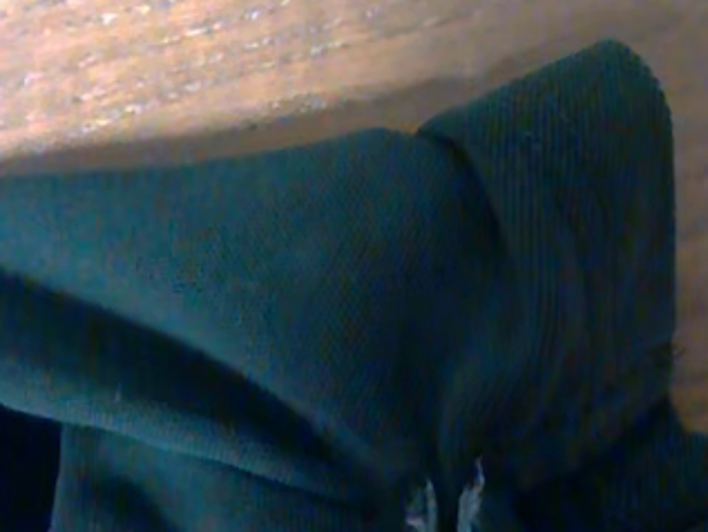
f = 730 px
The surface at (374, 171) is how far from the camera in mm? about 111 mm
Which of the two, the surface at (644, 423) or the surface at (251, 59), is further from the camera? the surface at (251, 59)
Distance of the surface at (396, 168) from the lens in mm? about 109 mm
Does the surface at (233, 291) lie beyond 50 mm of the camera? yes
